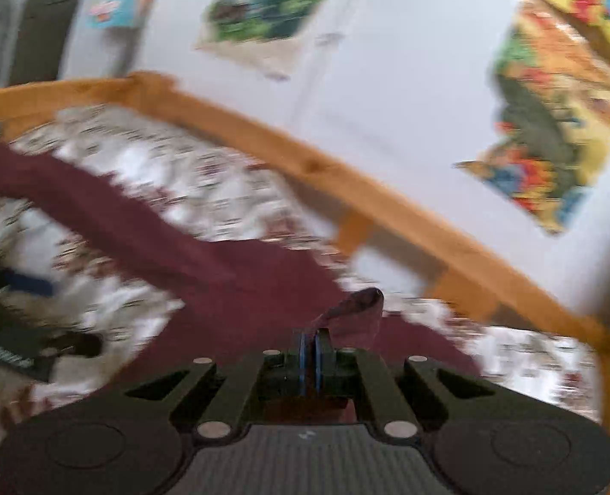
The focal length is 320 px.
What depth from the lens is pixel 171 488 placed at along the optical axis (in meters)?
0.036

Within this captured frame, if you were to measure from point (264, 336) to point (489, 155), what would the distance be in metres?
0.430

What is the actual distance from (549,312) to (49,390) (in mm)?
675

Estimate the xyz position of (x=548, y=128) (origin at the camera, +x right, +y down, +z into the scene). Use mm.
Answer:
(386, -198, 377)

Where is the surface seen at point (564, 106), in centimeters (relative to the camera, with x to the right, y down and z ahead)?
(41.2, -23.5, 35.0)

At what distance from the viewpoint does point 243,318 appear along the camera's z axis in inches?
13.76

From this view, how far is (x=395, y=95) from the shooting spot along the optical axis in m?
0.464

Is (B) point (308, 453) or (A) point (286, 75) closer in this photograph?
(B) point (308, 453)

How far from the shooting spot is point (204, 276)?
379 mm

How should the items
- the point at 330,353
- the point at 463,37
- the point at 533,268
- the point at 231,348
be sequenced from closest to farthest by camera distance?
the point at 330,353 < the point at 231,348 < the point at 463,37 < the point at 533,268

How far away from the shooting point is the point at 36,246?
286 mm

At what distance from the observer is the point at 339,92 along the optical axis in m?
0.495

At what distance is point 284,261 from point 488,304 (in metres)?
0.329

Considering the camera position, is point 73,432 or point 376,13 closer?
point 73,432

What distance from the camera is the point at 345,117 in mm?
507

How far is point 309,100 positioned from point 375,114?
11.6 cm

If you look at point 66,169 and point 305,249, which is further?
point 305,249

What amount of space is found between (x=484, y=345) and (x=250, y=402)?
1.392 ft

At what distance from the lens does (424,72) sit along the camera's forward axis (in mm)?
433

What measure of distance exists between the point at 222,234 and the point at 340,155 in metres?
0.238

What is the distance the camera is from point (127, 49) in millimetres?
611

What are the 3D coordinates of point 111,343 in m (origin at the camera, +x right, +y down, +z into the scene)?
(-0.205, 0.099, 0.284)

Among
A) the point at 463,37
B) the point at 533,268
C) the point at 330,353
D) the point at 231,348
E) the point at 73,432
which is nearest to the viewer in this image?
the point at 73,432
